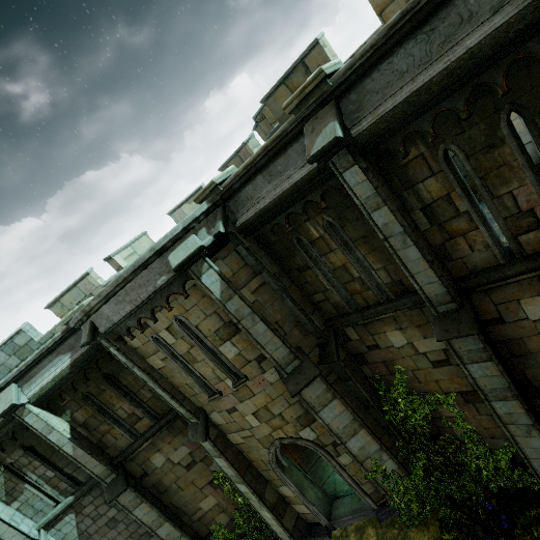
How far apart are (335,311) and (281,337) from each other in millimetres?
1610

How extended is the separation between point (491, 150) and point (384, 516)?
1052 cm

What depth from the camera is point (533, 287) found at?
5.83 meters

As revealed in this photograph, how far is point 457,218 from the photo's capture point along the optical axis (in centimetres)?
586

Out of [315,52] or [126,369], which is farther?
[126,369]

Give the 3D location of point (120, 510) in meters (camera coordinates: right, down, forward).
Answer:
(-5.41, 8.80, 12.42)

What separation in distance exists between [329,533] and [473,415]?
21.1 feet

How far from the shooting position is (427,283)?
21.2 feet

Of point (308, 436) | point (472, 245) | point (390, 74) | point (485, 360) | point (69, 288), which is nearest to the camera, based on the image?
point (390, 74)

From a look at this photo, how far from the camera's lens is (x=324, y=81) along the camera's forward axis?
536 cm

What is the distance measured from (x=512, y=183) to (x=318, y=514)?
11.2m

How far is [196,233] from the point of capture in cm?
807

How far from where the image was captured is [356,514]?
10291mm

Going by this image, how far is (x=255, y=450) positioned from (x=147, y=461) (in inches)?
182

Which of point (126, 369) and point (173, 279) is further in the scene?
point (126, 369)

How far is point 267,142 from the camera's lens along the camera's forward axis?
6.55m

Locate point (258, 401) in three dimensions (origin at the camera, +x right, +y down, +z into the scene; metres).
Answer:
(-0.30, 3.76, 9.45)

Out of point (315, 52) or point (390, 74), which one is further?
point (315, 52)

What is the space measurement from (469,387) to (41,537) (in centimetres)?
1501

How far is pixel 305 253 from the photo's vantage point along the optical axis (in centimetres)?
810

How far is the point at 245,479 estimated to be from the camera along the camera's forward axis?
10.5 metres

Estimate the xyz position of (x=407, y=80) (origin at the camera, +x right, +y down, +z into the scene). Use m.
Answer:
(2.09, -2.86, 4.90)

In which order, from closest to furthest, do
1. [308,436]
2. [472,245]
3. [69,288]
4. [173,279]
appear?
1. [472,245]
2. [173,279]
3. [308,436]
4. [69,288]
